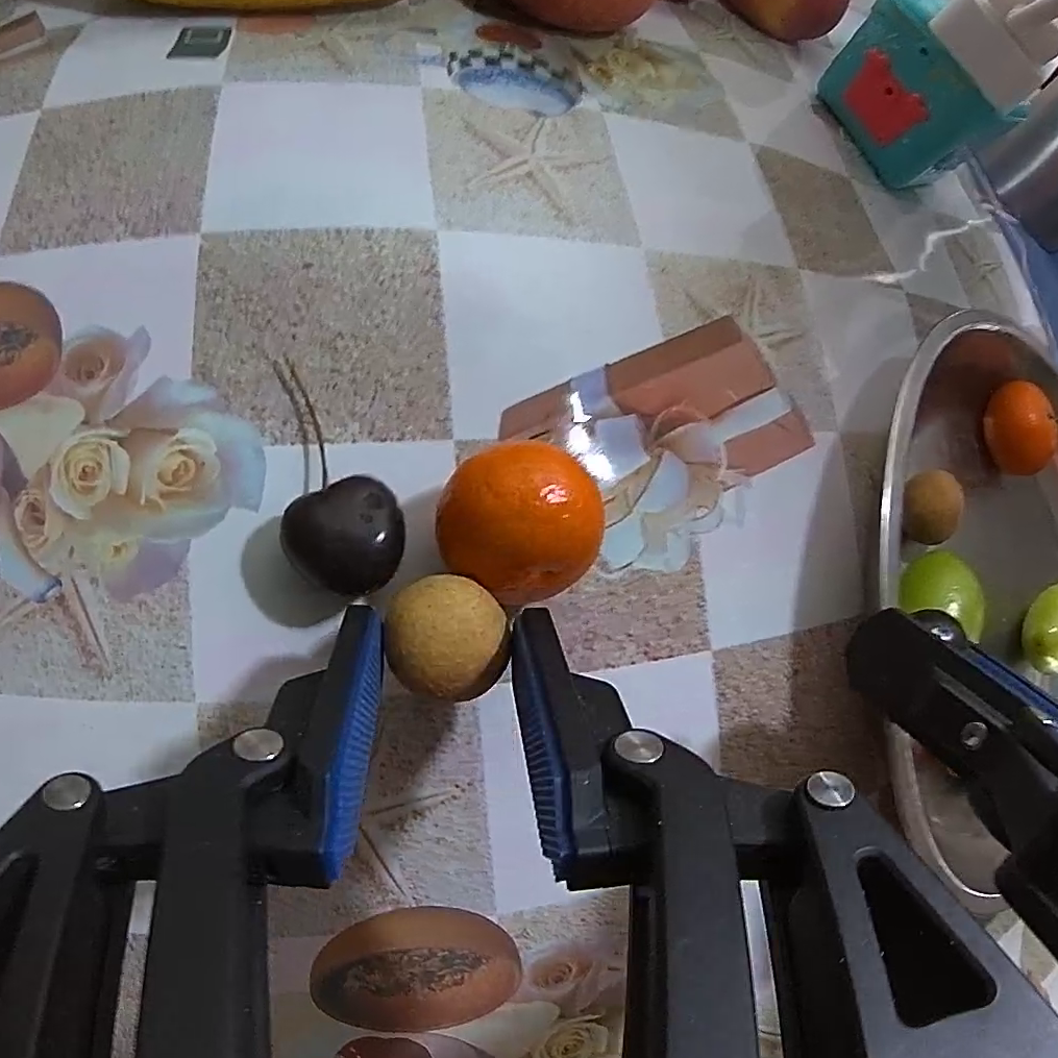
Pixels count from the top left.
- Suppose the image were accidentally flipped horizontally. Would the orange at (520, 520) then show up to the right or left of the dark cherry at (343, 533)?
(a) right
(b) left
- b
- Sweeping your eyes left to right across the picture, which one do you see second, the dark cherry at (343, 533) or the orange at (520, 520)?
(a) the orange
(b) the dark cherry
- a
